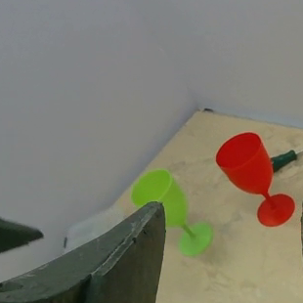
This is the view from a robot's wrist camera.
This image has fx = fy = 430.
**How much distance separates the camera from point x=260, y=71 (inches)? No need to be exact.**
34 inches

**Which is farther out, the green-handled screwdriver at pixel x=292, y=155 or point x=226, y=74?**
Point x=226, y=74

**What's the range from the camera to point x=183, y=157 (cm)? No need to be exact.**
106 centimetres

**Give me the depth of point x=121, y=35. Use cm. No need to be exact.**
102 centimetres

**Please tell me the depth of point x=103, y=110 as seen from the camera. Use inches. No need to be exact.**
41 inches

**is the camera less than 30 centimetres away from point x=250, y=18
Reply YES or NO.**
NO

